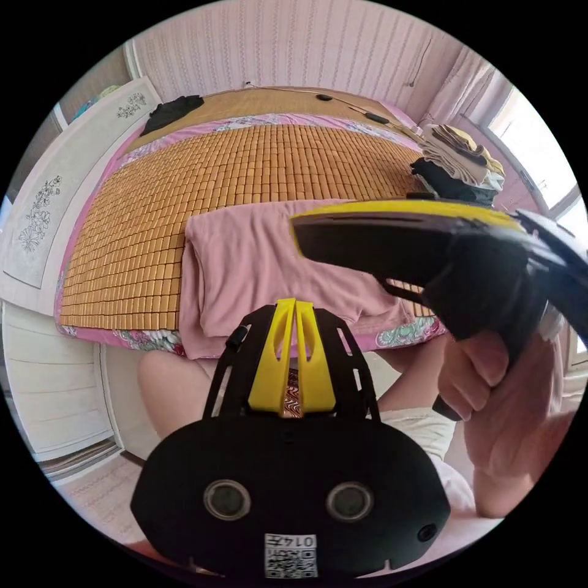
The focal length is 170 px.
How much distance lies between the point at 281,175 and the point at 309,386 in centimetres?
56.8

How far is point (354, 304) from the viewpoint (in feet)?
1.07

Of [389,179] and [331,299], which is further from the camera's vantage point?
[389,179]

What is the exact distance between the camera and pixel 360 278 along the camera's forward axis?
346mm

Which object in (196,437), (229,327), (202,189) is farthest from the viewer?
(202,189)

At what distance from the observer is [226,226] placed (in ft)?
1.10

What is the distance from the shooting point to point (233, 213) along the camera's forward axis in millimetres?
341

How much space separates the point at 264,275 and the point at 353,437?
1.030 ft

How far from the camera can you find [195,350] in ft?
1.06

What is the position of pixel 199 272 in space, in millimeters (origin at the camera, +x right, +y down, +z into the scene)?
(-200, -56, 326)

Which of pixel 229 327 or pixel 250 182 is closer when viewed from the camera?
pixel 229 327

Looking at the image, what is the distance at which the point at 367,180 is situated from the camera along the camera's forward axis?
47.1 cm

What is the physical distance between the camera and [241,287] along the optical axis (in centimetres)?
32.2

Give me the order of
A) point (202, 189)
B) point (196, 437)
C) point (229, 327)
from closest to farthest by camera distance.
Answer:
point (196, 437) < point (229, 327) < point (202, 189)

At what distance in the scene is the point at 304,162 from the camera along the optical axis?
0.47 metres

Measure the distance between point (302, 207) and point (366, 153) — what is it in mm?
491

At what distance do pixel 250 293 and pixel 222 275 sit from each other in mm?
68

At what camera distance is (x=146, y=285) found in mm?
337

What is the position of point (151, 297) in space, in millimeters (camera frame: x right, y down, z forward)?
(-350, -4, 331)

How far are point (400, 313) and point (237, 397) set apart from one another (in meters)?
0.38

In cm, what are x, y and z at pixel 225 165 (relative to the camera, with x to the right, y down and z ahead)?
(-23.6, -45.2, 44.8)

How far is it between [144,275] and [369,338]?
22.76 inches
